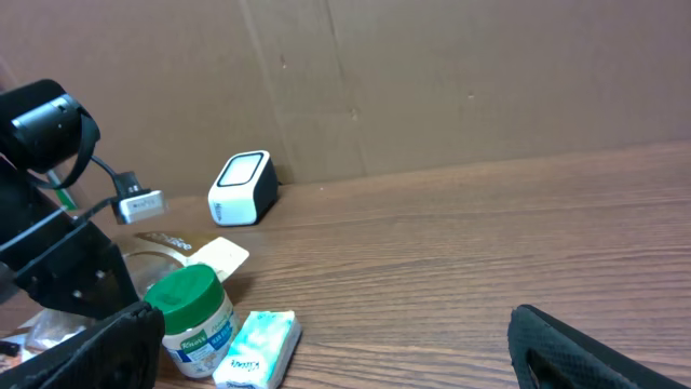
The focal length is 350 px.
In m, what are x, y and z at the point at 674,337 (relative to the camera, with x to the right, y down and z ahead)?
(0.243, 0.106, 0.254)

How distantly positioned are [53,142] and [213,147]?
43.1 centimetres

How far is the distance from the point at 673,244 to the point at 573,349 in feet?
1.241

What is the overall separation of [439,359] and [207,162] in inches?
24.55

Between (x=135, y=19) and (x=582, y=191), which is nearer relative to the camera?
(x=582, y=191)

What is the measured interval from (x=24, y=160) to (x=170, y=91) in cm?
44.3

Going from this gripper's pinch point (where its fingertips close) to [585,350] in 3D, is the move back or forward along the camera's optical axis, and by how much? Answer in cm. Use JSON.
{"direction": "back", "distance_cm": 2.7}

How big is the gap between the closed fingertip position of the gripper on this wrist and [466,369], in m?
0.225

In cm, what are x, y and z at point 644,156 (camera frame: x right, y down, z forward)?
(42.5, -5.2, 48.8)

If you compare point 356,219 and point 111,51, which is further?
point 111,51

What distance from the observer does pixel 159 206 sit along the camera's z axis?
34.9 cm

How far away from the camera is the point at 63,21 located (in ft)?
2.238

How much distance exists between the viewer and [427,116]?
1.905 feet

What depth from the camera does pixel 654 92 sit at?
1.598 feet

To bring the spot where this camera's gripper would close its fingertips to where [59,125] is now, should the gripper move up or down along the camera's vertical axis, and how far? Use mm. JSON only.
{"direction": "up", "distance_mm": 93}

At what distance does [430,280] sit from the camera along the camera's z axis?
0.368m

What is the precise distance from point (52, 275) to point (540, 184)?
55.3cm

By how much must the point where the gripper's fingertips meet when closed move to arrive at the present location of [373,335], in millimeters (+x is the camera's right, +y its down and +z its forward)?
(28, 96, 227)

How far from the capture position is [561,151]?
21.76 inches

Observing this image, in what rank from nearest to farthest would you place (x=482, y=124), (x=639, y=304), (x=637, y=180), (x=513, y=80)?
1. (x=639, y=304)
2. (x=637, y=180)
3. (x=513, y=80)
4. (x=482, y=124)

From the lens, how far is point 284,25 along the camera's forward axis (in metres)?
0.570

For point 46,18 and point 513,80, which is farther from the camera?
point 46,18

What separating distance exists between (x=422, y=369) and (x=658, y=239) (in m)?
0.273

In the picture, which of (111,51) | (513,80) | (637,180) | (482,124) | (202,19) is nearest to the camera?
(637,180)

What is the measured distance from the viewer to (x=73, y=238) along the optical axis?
27.8cm

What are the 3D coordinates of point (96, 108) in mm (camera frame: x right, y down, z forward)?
(-537, -185, 759)

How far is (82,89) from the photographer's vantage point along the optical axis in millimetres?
747
